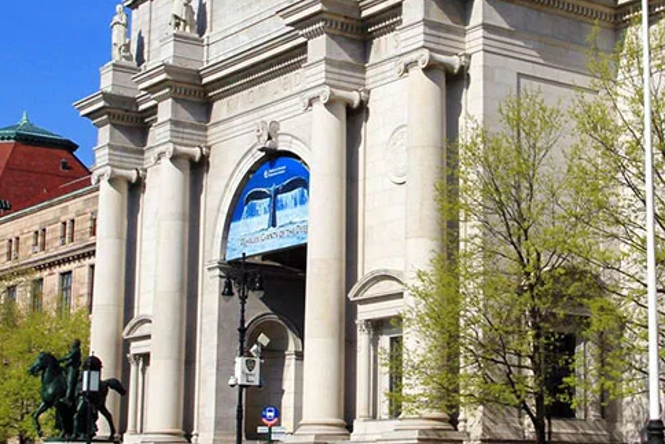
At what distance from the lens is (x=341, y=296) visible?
47.6m

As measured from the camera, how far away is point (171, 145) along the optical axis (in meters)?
57.1

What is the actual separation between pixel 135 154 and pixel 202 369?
36.8 feet

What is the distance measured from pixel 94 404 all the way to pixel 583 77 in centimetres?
2174

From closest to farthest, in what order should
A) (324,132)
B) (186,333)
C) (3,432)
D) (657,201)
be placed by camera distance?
1. (657,201)
2. (324,132)
3. (186,333)
4. (3,432)

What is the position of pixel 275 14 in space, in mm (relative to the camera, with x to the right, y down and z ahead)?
(-2172, -7901, 54868)

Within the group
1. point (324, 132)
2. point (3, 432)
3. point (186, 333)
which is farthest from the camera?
point (3, 432)

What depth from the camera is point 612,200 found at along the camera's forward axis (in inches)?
1713

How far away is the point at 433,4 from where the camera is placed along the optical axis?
44.3 metres

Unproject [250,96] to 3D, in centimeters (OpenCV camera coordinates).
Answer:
(-317, -484, 5574)

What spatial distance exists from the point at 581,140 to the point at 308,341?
1187 centimetres

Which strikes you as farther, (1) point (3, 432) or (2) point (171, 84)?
(1) point (3, 432)

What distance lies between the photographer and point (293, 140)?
2057 inches

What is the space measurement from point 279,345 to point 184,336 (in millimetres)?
3772

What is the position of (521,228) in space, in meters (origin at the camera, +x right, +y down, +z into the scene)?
(5.15, 0.19, 39.43)

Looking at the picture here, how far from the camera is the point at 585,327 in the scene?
4137 cm

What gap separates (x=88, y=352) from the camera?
7161cm

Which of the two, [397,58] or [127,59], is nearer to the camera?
[397,58]

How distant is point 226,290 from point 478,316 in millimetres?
13261

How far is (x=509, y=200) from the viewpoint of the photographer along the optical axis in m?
40.5

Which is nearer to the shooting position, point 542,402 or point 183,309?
point 542,402

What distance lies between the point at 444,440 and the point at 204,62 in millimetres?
22808

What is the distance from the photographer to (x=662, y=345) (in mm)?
38966
